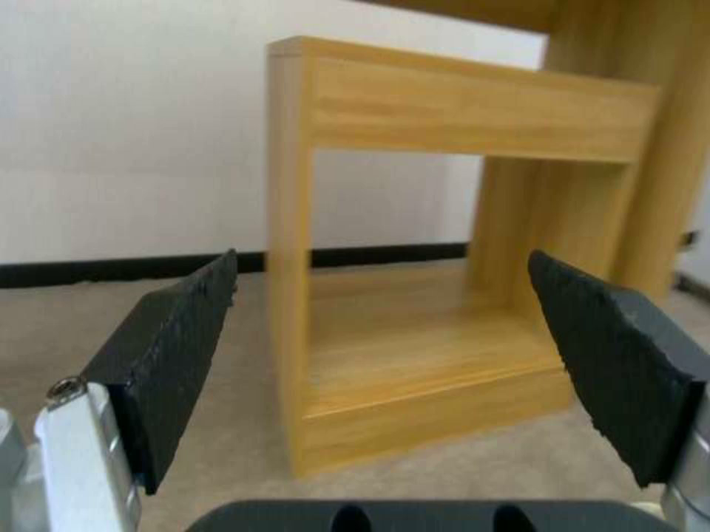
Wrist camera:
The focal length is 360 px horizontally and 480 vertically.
camera-to-pixel x=526, y=237 distance ... 0.83 metres
distance camera to pixel x=91, y=58 ... 0.79 metres
further back: pixel x=486, y=362 or pixel x=237, y=106 ... pixel x=237, y=106
